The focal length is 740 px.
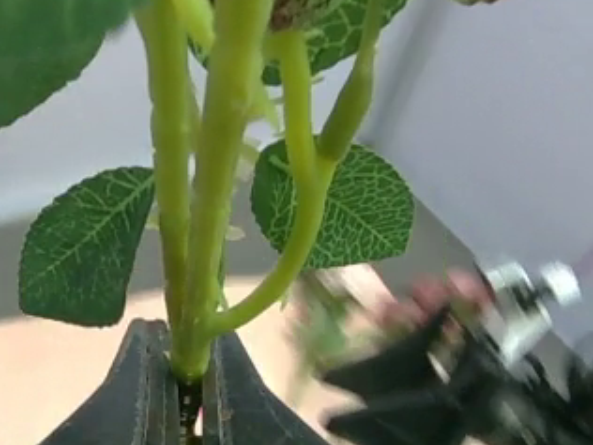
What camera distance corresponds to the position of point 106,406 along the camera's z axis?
0.309 ft

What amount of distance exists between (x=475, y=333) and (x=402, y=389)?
84 millimetres

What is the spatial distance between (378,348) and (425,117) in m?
0.657

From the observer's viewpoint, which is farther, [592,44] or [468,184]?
[468,184]

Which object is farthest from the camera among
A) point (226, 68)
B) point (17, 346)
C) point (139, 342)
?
point (17, 346)

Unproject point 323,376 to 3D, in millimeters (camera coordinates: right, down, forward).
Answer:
(21, 126, 606)

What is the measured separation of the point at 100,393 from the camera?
10.0cm

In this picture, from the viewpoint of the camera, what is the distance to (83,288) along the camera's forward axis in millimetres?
126

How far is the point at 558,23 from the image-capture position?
982mm

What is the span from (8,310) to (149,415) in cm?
76.0

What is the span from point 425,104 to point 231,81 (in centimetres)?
113.8

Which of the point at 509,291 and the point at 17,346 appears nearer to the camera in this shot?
the point at 509,291

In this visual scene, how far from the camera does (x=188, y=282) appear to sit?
0.361 feet

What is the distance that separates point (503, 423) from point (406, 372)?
3.61 inches

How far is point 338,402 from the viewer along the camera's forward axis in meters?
0.827

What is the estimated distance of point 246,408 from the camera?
0.312ft

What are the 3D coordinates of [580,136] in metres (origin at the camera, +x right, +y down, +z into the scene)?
(0.357, -0.109, 0.986)

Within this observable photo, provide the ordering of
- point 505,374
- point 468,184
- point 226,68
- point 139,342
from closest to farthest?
point 226,68
point 139,342
point 505,374
point 468,184

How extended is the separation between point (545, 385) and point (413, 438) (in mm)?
111

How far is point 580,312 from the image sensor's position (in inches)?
40.53

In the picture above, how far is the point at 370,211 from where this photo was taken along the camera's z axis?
0.432 feet

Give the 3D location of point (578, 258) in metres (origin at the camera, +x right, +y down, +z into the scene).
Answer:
(0.368, 0.048, 1.018)

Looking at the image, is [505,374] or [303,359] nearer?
[505,374]
